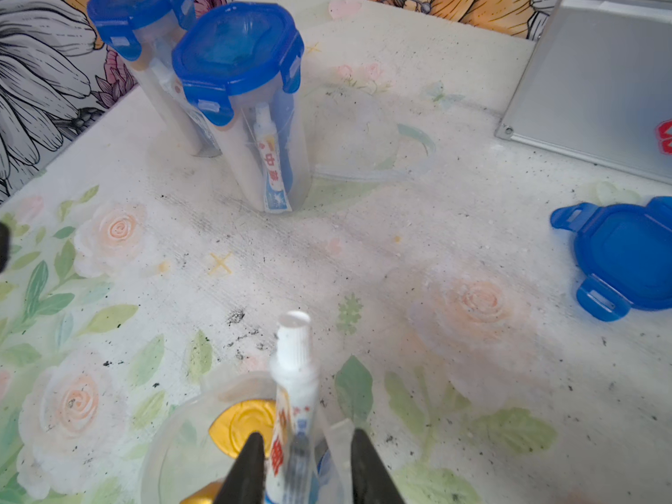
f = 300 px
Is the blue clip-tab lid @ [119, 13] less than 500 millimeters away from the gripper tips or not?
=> Yes.
